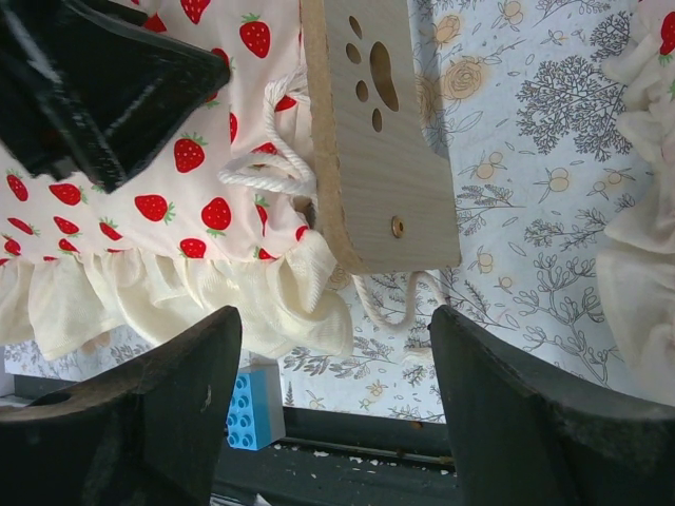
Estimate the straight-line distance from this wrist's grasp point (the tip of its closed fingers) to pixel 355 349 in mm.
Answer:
223

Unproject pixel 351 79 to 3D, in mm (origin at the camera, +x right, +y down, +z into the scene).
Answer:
(7, -81, 213)

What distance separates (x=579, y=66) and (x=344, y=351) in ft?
0.732

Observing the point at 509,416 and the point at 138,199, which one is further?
the point at 138,199

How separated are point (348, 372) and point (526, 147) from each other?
0.702ft

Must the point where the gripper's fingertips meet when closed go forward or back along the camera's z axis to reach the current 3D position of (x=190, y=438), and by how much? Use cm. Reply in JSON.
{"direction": "back", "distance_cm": 5.1}

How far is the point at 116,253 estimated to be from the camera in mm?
292

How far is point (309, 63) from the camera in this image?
202 mm

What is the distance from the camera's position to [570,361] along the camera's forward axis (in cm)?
28.1

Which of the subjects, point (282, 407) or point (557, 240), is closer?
point (557, 240)

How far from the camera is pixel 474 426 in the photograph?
10.0 cm

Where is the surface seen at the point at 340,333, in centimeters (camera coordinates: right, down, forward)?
(0.1, 4.3, 24.2)

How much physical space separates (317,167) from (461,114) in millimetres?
162

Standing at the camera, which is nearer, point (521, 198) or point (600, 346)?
point (600, 346)

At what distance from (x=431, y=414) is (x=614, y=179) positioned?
0.197m

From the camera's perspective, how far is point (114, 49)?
17.6 cm

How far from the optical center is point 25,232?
31.2 cm

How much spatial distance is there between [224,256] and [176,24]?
0.117 meters

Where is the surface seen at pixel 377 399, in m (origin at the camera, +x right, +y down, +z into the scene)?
(0.031, 0.114, 0.354)

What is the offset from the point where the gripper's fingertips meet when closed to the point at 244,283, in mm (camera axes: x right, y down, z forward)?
(-49, -4, 95)

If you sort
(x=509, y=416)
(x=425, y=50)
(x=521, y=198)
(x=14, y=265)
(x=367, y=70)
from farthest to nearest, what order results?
1. (x=14, y=265)
2. (x=425, y=50)
3. (x=521, y=198)
4. (x=367, y=70)
5. (x=509, y=416)

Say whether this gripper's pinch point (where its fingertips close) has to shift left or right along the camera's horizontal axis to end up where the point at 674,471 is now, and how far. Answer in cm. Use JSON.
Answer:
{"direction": "right", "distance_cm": 3.4}

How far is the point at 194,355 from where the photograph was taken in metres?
0.100

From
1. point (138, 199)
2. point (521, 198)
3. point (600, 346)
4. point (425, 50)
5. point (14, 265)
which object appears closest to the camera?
point (138, 199)

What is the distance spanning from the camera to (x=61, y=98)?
0.522 ft

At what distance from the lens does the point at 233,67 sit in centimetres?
22.1

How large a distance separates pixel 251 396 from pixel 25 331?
19.4 centimetres
